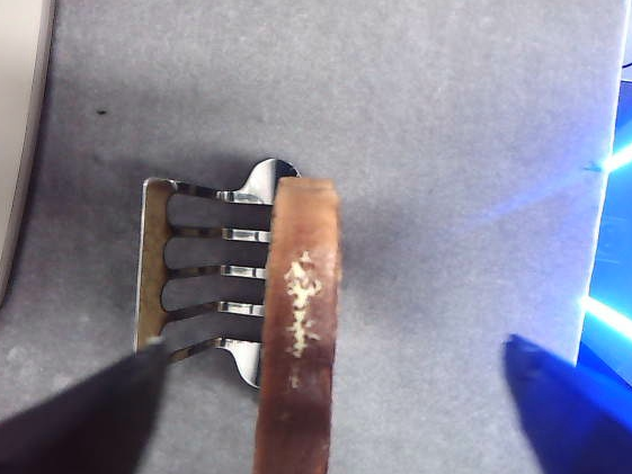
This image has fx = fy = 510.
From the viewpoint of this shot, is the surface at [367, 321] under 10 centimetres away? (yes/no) No.
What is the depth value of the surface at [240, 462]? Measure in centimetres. 26.6 centimetres from the camera.
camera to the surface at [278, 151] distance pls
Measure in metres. The surface at [278, 151] sits about 0.264 metres away.
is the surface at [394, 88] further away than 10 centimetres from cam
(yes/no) Yes.
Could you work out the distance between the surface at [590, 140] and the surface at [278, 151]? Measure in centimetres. That's roughly 15.1 centimetres.
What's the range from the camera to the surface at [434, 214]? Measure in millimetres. Somewhere near 252 millimetres.
